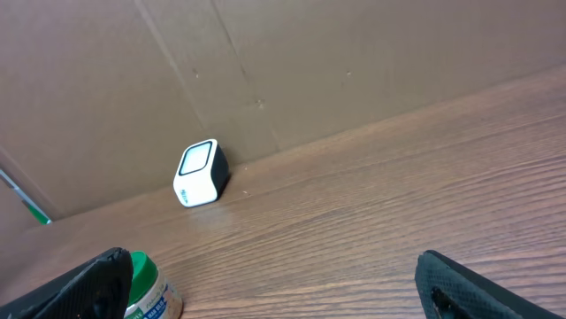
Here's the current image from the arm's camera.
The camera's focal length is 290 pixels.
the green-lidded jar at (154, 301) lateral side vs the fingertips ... left
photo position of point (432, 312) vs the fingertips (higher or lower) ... lower
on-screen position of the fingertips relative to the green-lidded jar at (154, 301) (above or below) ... above
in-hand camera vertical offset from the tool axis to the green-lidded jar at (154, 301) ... down: 0.200 meters
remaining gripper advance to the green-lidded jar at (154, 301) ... 0.145 meters
